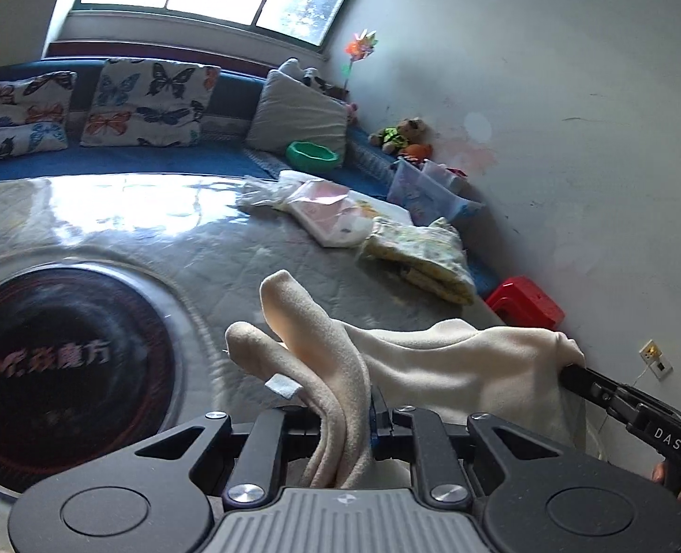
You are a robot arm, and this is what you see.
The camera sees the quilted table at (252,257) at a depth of 41 centimetres.
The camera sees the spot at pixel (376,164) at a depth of 188 centimetres.
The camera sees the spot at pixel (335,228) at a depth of 48 centimetres.
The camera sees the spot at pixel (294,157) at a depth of 164 centimetres.
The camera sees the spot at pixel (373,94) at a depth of 214 centimetres.
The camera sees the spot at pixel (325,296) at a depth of 40 centimetres.
